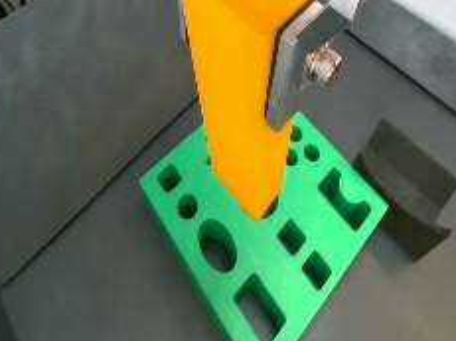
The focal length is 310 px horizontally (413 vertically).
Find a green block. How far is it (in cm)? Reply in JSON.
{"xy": [245, 261], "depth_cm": 35.8}
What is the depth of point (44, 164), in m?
0.400
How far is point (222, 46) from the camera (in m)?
0.137
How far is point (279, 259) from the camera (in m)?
0.359
